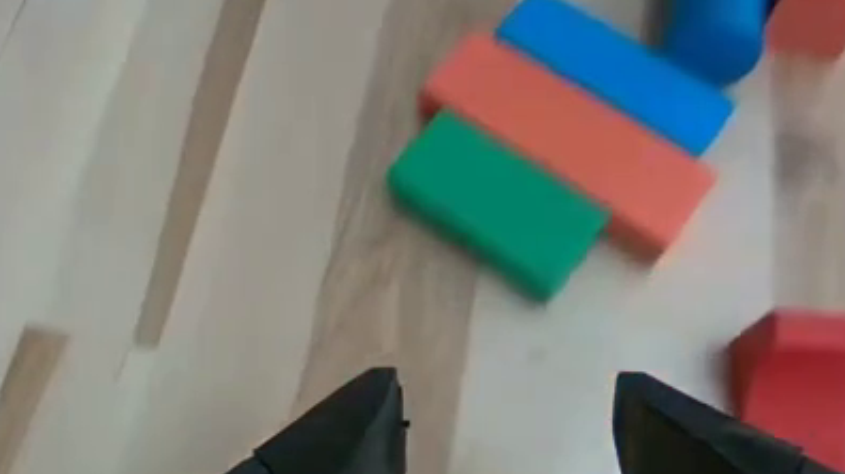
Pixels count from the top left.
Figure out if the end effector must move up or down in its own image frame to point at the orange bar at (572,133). up
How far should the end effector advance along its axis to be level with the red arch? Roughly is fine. around 6 cm
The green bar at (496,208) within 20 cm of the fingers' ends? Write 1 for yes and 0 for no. 1
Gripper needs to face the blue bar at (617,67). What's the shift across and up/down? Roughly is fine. right 4 cm, then up 4 cm
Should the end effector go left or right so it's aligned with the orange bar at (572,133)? right
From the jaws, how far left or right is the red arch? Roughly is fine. right 8 cm
